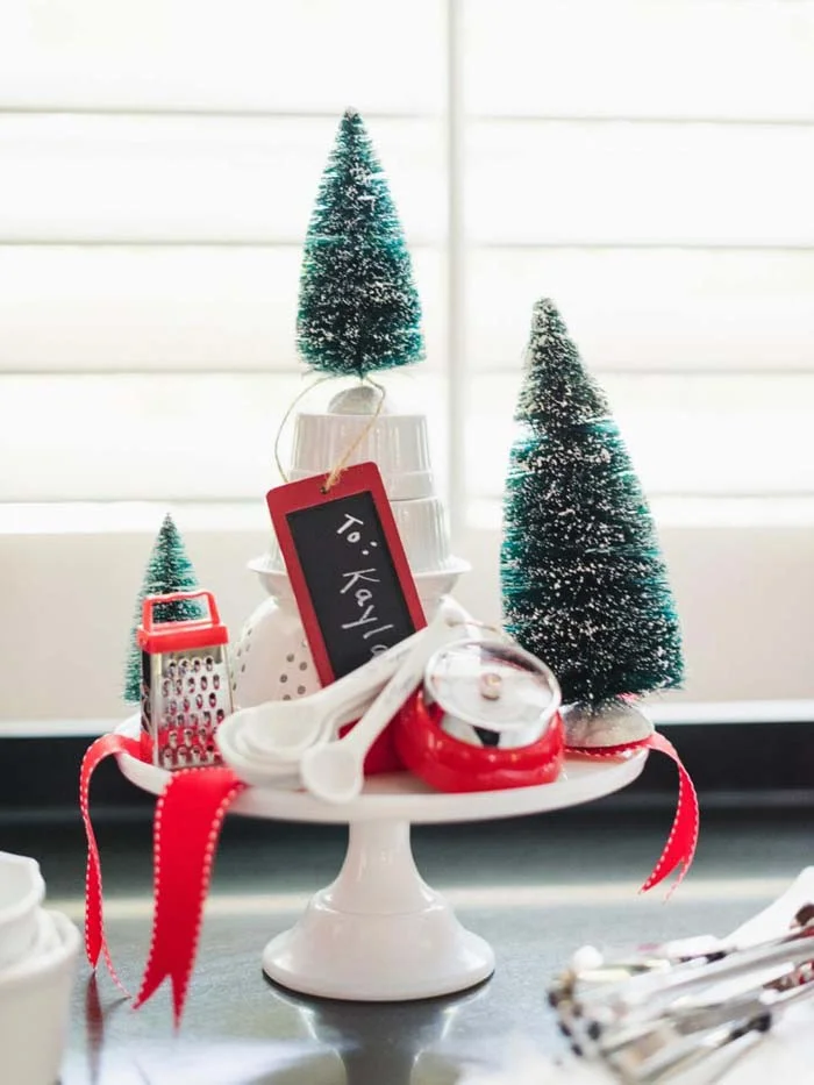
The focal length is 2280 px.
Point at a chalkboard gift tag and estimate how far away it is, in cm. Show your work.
Position in the image: (345, 568)
Edge pixels: (325, 475), (366, 661)
Size in the image = sqrt((366 - 325)**2 + (661 - 475)**2) = 190 px
Actual size ~ 8.9 cm
Depth = focal length * actual size / size in the image = 2280 * 8.9 / 190 = 106.8 cm
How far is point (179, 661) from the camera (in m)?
1.077
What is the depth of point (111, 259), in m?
1.468
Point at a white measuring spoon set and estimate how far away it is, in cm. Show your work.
Position in the image: (320, 718)
Edge pixels: (243, 778), (464, 634)
Size in the image = sqrt((464 - 243)**2 + (778 - 634)**2) = 264 px
Actual size ~ 11.8 cm
Depth = focal length * actual size / size in the image = 2280 * 11.8 / 264 = 101.9 cm
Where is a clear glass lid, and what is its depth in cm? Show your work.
Position in the image: (492, 684)
Edge pixels: (427, 670), (559, 700)
Size in the image = sqrt((559 - 427)**2 + (700 - 670)**2) = 135 px
Actual size ~ 6.2 cm
Depth = focal length * actual size / size in the image = 2280 * 6.2 / 135 = 104.7 cm
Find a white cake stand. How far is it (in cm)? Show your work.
Position in the image: (387, 885)
Edge pixels: (266, 946), (638, 773)
Size in the image = sqrt((638 - 266)**2 + (946 - 773)**2) = 410 px
Actual size ~ 19.9 cm
Depth = focal length * actual size / size in the image = 2280 * 19.9 / 410 = 110.7 cm
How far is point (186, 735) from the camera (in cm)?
107.6
